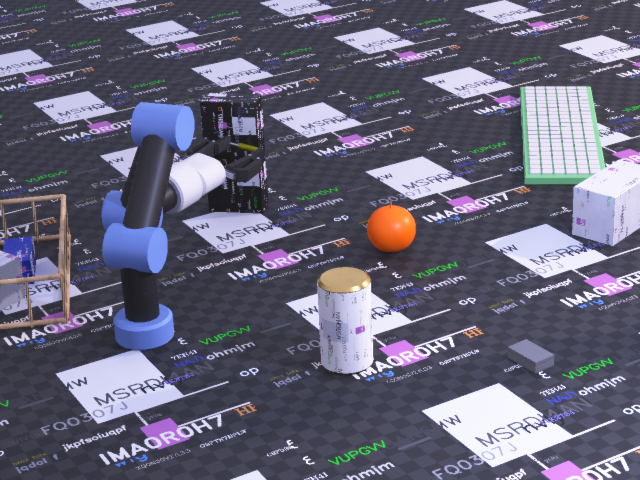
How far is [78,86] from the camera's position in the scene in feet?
9.454

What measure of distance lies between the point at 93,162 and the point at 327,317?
85.3cm

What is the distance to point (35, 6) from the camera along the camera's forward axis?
11.226 feet

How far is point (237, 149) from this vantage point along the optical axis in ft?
7.360

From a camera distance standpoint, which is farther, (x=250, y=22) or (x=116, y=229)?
(x=250, y=22)

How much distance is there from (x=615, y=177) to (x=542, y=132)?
36.0 centimetres

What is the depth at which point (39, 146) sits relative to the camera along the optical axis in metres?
2.592

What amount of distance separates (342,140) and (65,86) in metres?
0.650

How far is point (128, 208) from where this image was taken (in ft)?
6.156

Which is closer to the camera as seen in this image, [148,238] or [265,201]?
[148,238]

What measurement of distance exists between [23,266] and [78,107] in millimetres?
748

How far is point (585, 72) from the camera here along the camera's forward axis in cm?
282.1

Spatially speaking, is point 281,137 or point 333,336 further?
point 281,137

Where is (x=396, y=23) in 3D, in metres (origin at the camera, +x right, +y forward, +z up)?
(0.166, 3.169, 0.471)

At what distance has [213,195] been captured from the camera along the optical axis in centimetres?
228.5

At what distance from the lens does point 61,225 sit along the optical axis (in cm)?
209.5

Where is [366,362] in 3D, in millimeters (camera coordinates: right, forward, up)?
(58, 1823, -153)
